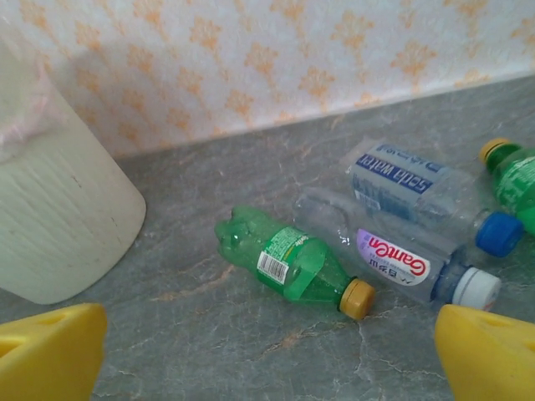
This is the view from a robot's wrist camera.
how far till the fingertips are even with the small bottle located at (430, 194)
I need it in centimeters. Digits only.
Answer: 17.1
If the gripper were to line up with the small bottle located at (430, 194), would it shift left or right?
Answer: right
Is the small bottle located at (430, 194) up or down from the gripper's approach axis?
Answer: down
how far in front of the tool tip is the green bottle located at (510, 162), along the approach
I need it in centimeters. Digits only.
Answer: 18.1
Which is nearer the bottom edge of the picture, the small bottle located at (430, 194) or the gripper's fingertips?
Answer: the gripper's fingertips
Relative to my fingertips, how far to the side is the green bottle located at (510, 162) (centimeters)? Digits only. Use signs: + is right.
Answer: 19.4
